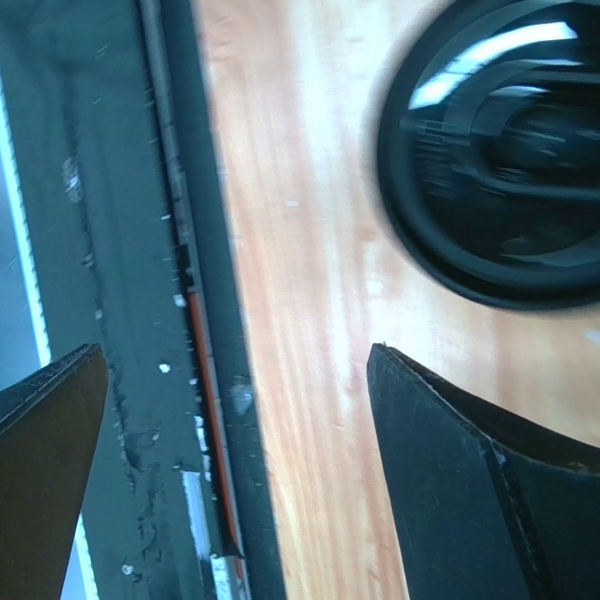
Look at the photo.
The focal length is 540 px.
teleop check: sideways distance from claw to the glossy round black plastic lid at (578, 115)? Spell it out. seventy-six millimetres to the right
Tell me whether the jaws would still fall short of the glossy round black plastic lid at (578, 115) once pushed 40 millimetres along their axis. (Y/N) N
